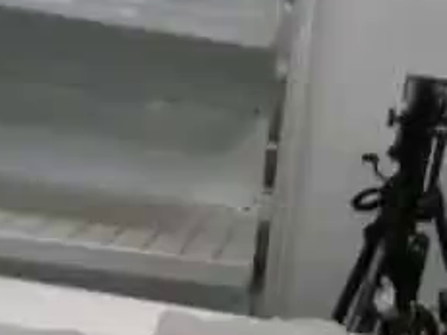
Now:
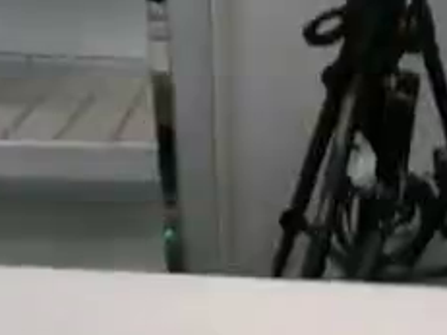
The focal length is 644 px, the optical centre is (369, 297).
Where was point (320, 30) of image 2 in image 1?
[363, 200]
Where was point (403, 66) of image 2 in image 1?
[419, 230]
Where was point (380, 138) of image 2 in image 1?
[399, 279]
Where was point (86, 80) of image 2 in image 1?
[194, 219]
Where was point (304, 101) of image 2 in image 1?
[347, 251]
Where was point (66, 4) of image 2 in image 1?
[188, 167]
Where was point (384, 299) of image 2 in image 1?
out of view
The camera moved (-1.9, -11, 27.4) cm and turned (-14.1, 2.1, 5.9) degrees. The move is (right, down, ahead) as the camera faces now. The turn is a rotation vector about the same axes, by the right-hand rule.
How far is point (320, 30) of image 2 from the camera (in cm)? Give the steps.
In image 1: (363, 200)
Lens distortion: small
With the camera's turn undone = (363, 200) rotated by (14.1, -2.1, -5.9) degrees = (319, 31)
Parallax in x = 319 - 320 = -1 px, too small to triangulate
Depth by eye ≈ 95.8 cm
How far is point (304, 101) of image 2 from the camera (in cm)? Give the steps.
In image 1: (347, 251)
Lens distortion: small
With the camera's turn undone = (347, 251) rotated by (14.1, -2.1, -5.9) degrees = (308, 89)
Parallax in y = 89 - 101 = -12 px
Pixels from centre = 89 - 297 = -208 px
Depth = (focal length · move down - pixels from centre · move ahead) / parallax = (644 · (-11) - (-208) · 27.4) / (-12) = (-7084 - (-5699.2)) / (-12) = -1384.8 / (-12) = 115.4 cm
